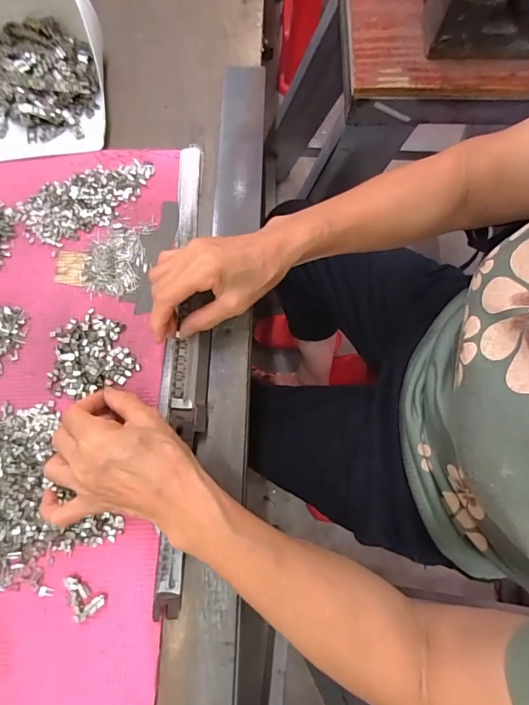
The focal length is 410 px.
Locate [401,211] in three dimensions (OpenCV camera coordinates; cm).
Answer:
(12.2, -13.1, 36.7)

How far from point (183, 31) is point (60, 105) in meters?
0.187

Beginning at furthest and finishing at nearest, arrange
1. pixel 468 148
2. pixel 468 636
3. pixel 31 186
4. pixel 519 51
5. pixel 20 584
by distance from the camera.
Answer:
1. pixel 519 51
2. pixel 31 186
3. pixel 468 148
4. pixel 20 584
5. pixel 468 636

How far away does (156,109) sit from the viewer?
1.457ft

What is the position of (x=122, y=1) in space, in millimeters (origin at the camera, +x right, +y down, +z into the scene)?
(-185, -456, 469)

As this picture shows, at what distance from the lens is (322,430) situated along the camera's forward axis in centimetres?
56.0

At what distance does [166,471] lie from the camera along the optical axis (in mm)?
292

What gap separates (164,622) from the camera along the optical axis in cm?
33.8

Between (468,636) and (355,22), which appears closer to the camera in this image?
(468,636)

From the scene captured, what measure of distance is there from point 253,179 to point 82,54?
253 millimetres

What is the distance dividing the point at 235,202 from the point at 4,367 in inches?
10.90

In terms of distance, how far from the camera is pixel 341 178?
0.651m

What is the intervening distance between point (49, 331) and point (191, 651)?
295mm

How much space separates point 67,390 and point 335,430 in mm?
344

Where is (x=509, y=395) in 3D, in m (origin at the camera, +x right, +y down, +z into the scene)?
(0.162, 0.026, 0.289)

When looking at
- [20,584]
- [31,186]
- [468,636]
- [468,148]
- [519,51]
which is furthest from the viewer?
[519,51]

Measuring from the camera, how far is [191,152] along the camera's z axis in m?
0.414

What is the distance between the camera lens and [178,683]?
331 mm

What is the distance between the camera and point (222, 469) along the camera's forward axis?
36.9 centimetres

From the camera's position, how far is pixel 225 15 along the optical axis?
0.476m

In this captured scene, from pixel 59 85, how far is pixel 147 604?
513 mm

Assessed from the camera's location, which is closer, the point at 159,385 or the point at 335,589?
the point at 335,589

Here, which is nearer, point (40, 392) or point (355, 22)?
point (40, 392)
